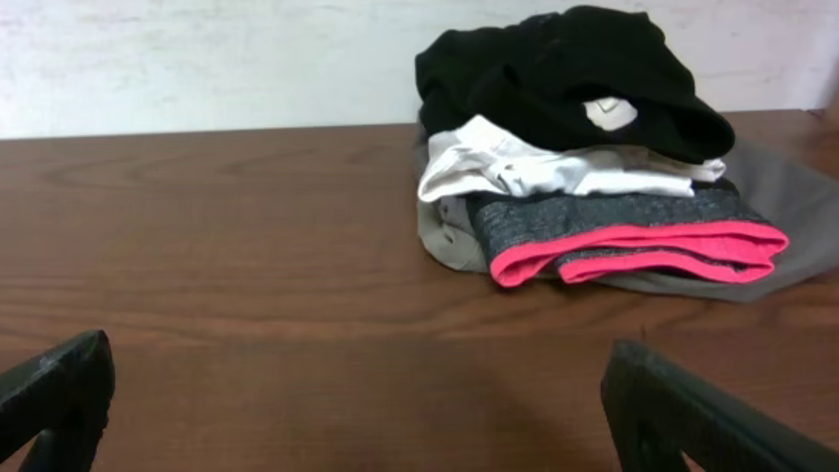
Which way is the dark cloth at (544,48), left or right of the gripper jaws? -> right
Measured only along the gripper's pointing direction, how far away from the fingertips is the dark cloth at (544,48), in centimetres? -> 34.0
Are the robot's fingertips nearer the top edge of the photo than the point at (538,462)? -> yes
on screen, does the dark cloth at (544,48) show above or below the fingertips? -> above
